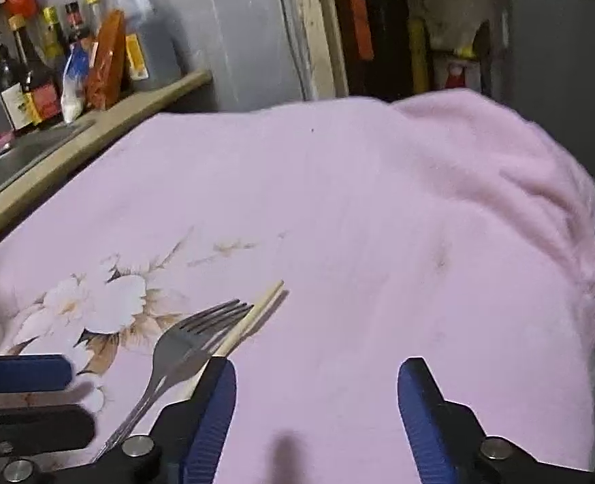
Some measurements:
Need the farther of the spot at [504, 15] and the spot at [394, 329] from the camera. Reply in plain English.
The spot at [504, 15], I'd say.

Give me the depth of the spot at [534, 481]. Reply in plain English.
6.1 centimetres or so.

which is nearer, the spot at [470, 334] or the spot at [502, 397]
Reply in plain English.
The spot at [502, 397] is the nearer one.

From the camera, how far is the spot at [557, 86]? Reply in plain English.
About 82.9 centimetres.

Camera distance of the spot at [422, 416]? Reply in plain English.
It's 9.5 centimetres away.

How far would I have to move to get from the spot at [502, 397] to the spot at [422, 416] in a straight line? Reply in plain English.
Around 7.1 centimetres.

